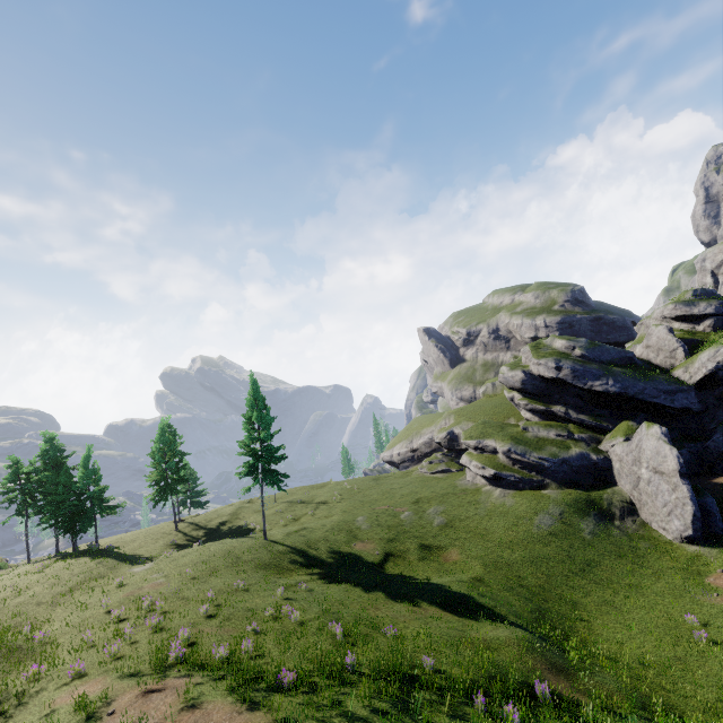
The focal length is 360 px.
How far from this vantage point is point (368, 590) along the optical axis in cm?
2428

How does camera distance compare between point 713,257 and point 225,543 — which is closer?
point 225,543

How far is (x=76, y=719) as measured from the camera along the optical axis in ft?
40.9

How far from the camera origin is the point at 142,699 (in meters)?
12.7

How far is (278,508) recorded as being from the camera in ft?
151

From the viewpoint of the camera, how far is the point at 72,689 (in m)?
14.5

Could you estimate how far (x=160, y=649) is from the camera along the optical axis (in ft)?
56.0

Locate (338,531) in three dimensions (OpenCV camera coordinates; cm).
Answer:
(-221, 1626, 3456)

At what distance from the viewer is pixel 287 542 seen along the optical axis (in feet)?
105

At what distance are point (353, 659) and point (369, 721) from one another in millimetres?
4431

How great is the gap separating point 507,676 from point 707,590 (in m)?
16.9

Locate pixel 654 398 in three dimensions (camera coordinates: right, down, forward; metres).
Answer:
(28.21, 3.53, 34.78)

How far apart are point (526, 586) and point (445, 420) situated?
3202 cm

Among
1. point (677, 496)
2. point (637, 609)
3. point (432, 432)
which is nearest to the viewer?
point (637, 609)

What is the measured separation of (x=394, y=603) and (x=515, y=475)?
20878mm

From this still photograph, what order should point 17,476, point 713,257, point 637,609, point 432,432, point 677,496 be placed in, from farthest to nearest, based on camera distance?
1. point 713,257
2. point 432,432
3. point 17,476
4. point 677,496
5. point 637,609

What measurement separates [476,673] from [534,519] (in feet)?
64.6

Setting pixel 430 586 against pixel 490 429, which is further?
pixel 490 429

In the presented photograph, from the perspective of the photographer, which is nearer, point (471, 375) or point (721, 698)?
point (721, 698)

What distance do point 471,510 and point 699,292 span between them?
119 feet

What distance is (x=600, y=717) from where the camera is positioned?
40.7 feet

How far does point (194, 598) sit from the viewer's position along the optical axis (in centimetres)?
2267

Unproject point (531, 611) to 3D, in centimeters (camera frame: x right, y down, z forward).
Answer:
(1074, 1581, 2284)
